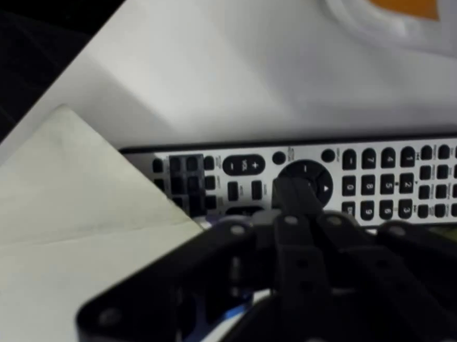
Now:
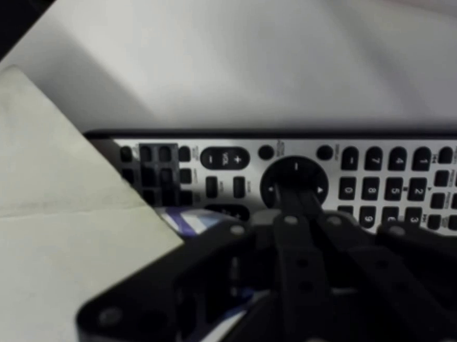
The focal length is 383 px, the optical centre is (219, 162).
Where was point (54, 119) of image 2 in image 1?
[103, 150]
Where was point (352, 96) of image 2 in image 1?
[356, 110]
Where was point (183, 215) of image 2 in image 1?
hidden
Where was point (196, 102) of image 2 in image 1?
[220, 124]
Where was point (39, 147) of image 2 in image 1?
[92, 175]
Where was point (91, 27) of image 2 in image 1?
[123, 63]
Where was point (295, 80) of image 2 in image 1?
[307, 100]
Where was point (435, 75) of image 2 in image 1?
[425, 89]
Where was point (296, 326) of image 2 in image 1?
on the gripper
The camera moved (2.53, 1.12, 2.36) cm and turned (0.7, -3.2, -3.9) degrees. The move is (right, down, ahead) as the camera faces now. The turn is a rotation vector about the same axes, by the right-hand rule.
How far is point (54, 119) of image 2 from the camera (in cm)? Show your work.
In image 1: (103, 150)
Lens distortion: small
Corrected for the turn = (103, 150) rotated by (-0.7, 3.2, 3.9) degrees = (127, 148)
Disparity in x = 127 − 54 = 73 px
Pixels from centre = 127 − 219 = -92 px
Depth = (focal length × move right − pixels from centre × move ahead) ÷ disparity = (383 × 2.53 − (-92) × 2.36) ÷ 73 = (968.99 − (-217.12)) ÷ 73 = 1186.11 ÷ 73 = 16.2 cm
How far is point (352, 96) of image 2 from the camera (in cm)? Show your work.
In image 1: (356, 110)
Lens distortion: small
Corrected for the turn = (356, 110) rotated by (-0.7, 3.2, 3.9) degrees = (384, 124)
Disparity in x = 384 − 352 = 32 px
Pixels from centre = 384 − 219 = 165 px
Depth = (focal length × move right − pixels from centre × move ahead) ÷ disparity = (383 × 2.53 − 165 × 2.36) ÷ 32 = (968.99 − 389.4) ÷ 32 = 579.59 ÷ 32 = 18.1 cm
